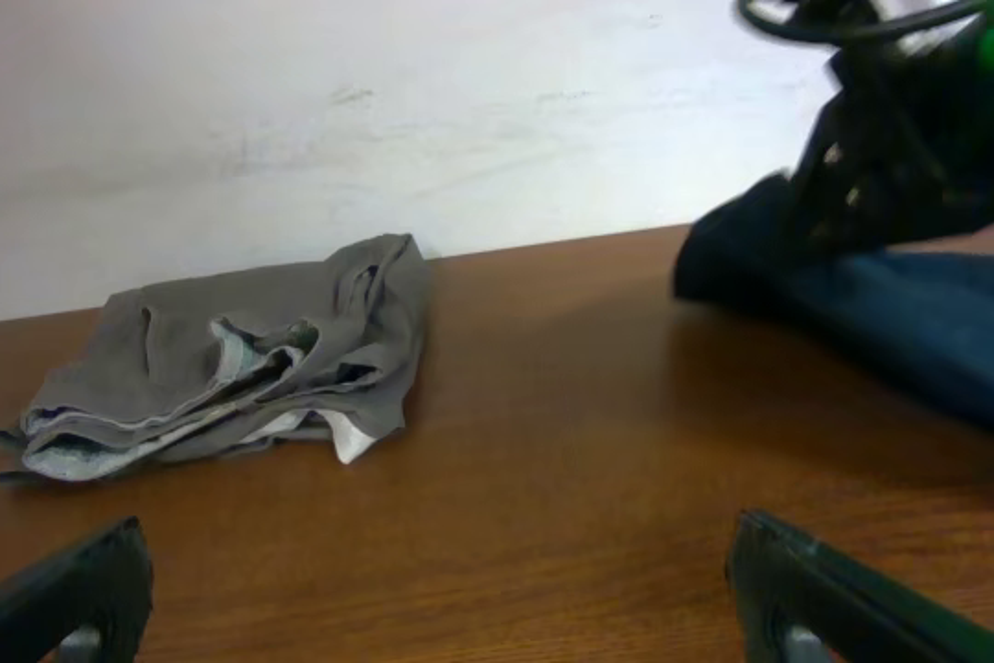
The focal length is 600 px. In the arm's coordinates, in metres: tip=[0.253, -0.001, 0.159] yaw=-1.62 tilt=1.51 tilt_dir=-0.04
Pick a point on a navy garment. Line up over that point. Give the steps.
Navy garment: at (923, 312)
Going straight down, the gripper lands: below the picture
Error right in the picture ≈ 0.266 m
Error up in the picture ≈ 0.238 m
Picture right, in the arm's axes = (cos(yaw), sin(yaw)) = (cos(-1.62), sin(-1.62)) = (-0.049, -0.999)
Picture up, in the arm's axes = (-sin(yaw), cos(yaw)) = (0.999, -0.049)
Move = error right * picture right + error up * picture up = 0.266 * (-0.049, -0.999) + 0.238 * (0.999, -0.049) = (0.225, -0.277) m
Target = tip + move = (0.253, -0.001) + (0.225, -0.277) = (0.478, -0.278) m
Length of the move = sqrt(0.225^2 + (-0.277)^2) = 0.357 m
Lined up before the move (within 0.02 m)? 0.357 >= 0.02, so no
